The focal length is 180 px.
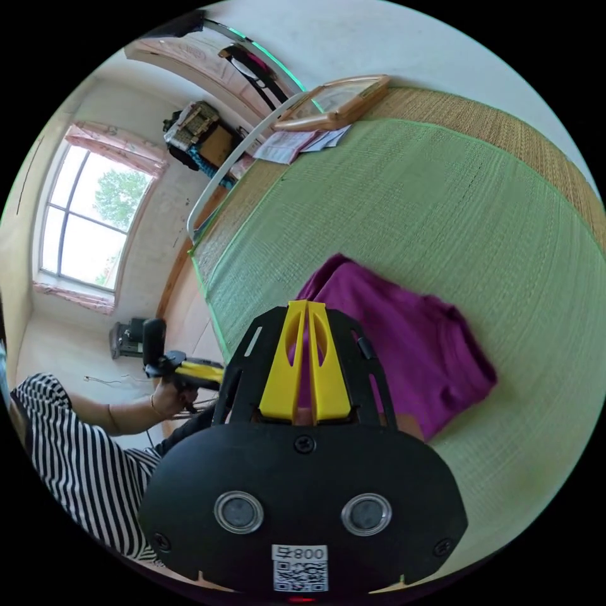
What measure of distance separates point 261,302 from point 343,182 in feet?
1.25

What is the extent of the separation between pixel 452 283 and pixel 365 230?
19.7 centimetres

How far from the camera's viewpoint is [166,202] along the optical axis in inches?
89.50

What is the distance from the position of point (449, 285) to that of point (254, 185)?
0.79m

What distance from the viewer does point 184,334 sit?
2539 mm

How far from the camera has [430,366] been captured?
210mm

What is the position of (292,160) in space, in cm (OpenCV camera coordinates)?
(-5.0, -55.4, 52.6)

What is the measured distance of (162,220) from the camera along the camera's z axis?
2448mm

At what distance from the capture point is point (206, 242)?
0.77 metres

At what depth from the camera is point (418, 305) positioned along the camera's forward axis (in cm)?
22.7

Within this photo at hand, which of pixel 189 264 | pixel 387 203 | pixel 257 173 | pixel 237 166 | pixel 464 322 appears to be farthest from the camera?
pixel 189 264

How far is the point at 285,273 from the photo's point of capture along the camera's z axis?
430mm

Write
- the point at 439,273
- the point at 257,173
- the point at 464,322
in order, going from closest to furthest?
the point at 464,322
the point at 439,273
the point at 257,173

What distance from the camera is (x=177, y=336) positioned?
107.56 inches

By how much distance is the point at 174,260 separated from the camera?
10.340ft

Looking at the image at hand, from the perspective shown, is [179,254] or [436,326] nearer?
[436,326]

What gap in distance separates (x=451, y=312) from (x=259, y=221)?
58.5 cm

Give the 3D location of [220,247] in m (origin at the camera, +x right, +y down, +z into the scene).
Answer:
(-0.354, -0.254, 0.662)

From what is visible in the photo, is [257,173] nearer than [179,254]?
Yes

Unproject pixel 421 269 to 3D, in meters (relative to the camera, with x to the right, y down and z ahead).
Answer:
(0.196, -0.066, 0.259)

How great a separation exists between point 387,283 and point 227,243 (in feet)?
2.02

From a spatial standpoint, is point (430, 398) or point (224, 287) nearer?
point (430, 398)

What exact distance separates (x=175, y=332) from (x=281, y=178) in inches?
133.76
